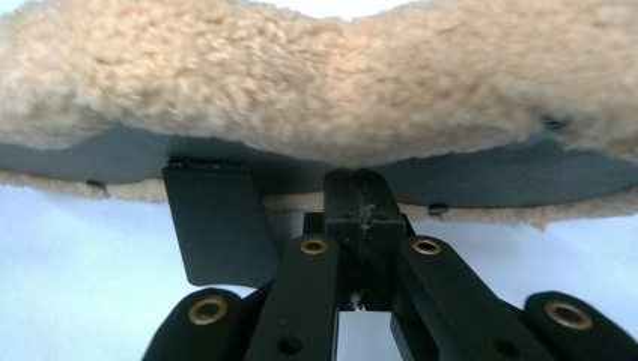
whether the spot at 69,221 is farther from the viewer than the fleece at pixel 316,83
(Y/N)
Y.
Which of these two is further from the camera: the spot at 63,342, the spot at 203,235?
The spot at 63,342.
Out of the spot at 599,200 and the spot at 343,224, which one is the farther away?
The spot at 599,200.
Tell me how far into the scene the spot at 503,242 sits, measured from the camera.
Approx. 0.160 m.
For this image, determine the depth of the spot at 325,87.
Approx. 0.065 m.
